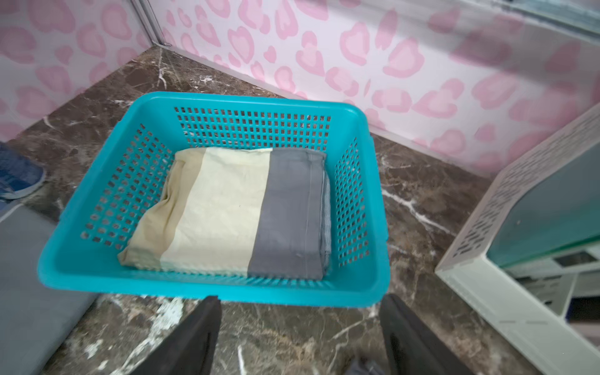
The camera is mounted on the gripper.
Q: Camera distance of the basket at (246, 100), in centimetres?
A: The basket at (246, 100) sits about 32.7 centimetres away.
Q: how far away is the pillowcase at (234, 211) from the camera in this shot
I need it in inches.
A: Around 13.0 inches.
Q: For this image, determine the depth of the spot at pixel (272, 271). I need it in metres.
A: Roughly 0.282 metres.
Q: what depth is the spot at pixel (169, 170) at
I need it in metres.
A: That's 0.359 metres.
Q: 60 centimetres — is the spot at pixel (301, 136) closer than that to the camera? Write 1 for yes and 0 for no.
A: 1
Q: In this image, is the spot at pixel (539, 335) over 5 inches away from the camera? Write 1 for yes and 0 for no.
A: 1
